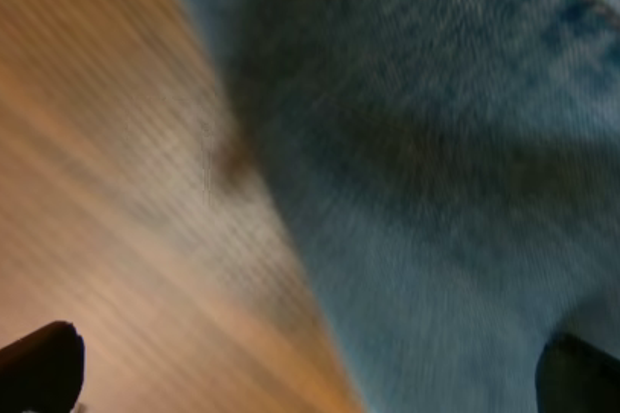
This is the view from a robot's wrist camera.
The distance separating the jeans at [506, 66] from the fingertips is 2.6 inches.
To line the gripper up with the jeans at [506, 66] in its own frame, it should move 1.5 inches to the right and 1.9 inches up.
